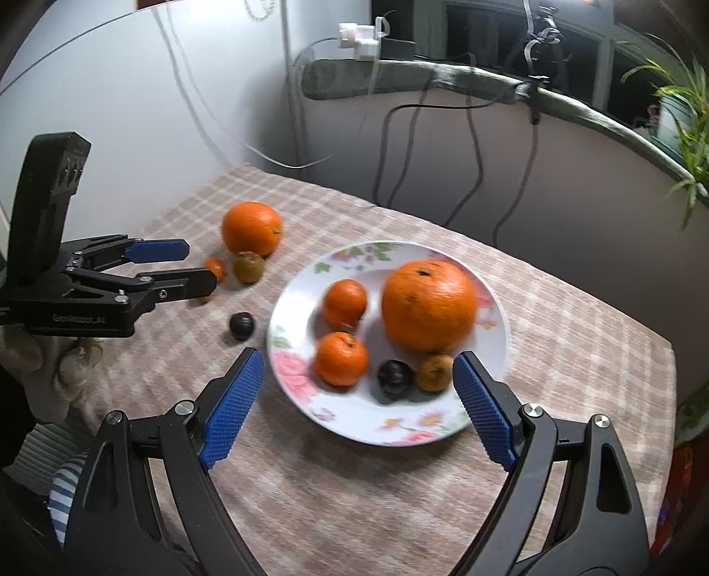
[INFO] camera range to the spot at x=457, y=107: 12.4 in
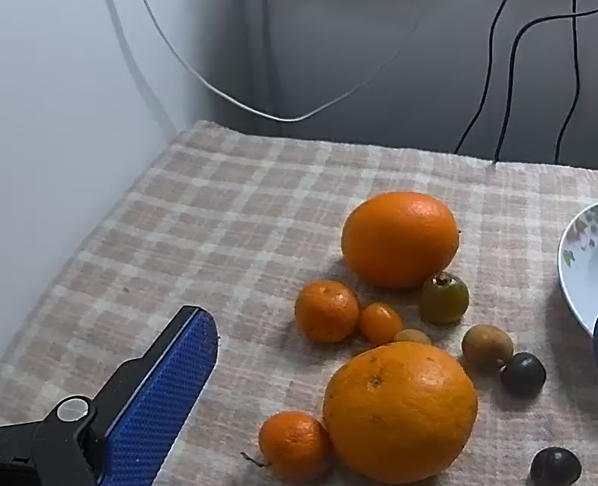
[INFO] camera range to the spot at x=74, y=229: 14.0 in
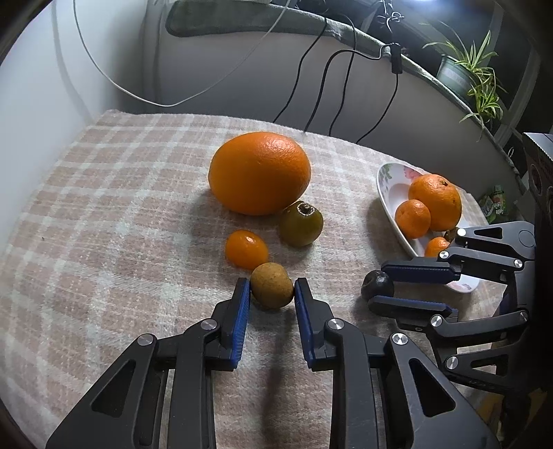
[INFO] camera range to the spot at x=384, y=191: 7.5 in
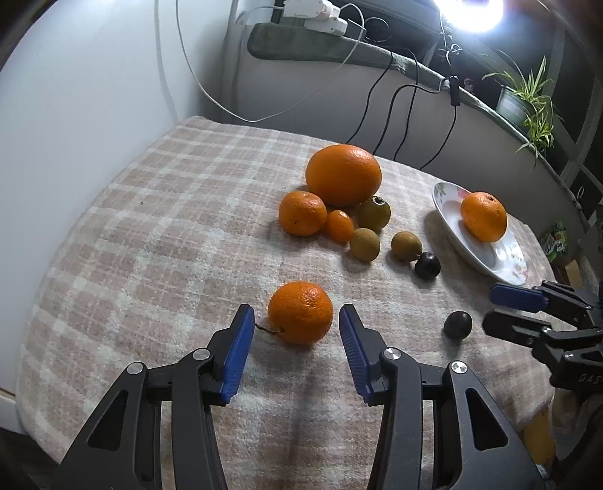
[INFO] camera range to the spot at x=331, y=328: 5.6 in
